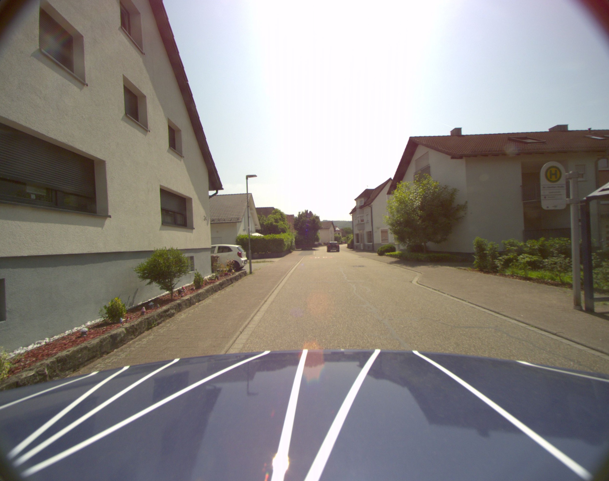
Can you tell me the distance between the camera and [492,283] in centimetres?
719

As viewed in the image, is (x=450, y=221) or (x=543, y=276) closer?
(x=543, y=276)

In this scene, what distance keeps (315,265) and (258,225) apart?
20662 millimetres

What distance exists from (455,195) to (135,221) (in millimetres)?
16239

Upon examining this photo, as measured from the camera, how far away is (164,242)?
21.8 feet

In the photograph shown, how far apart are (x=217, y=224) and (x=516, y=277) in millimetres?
24264

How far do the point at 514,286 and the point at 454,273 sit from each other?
273 cm

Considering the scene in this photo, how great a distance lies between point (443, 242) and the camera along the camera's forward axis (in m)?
13.5

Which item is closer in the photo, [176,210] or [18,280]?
[18,280]

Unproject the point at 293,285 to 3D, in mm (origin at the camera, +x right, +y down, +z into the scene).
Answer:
(-465, 1647, 8387)

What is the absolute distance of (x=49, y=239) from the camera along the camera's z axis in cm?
360

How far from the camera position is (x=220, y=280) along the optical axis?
903 cm

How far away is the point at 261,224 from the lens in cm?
3768

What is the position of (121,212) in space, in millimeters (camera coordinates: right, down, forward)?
(-4385, -723, 5100)

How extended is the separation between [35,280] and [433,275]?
1150cm

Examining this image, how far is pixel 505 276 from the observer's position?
8282 mm

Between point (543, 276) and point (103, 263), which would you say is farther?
point (543, 276)

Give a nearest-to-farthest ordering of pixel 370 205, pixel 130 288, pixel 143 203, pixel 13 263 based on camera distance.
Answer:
pixel 13 263 → pixel 130 288 → pixel 143 203 → pixel 370 205

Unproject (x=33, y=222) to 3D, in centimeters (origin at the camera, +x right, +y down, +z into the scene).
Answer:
(-431, -33, 338)

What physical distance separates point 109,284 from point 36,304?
1305mm

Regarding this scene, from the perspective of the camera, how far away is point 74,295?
3969 mm

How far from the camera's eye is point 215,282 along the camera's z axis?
8.05m

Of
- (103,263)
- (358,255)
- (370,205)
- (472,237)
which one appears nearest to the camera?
(103,263)
